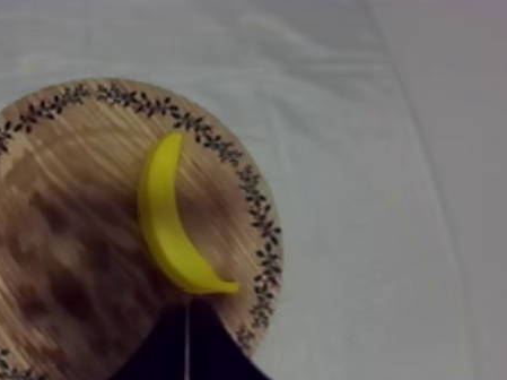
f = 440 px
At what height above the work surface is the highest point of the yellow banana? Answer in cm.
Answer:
2.8 cm
